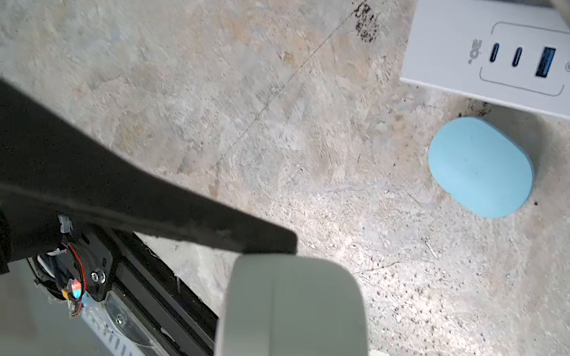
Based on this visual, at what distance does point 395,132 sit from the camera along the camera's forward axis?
0.286 metres

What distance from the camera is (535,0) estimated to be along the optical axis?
23.9 cm

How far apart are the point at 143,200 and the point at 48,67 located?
493mm

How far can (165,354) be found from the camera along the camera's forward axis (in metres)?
0.439

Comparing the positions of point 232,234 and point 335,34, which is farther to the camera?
point 335,34

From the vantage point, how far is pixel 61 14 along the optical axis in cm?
47.5

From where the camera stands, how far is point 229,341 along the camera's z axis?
2.64 inches

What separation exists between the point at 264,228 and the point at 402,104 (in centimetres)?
21.5

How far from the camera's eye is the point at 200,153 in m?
0.384

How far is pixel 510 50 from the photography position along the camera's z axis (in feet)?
0.716

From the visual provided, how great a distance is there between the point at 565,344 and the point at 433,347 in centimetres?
7.8

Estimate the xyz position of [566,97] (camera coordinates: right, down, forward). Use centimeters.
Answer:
(13.3, -3.4, 20.6)

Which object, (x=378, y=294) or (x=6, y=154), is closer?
(x=6, y=154)

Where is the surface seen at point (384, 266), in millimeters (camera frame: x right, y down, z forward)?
(71, 59, 297)

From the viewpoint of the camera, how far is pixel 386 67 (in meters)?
0.287

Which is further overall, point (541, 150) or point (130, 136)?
point (130, 136)

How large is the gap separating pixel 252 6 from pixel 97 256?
0.293 meters
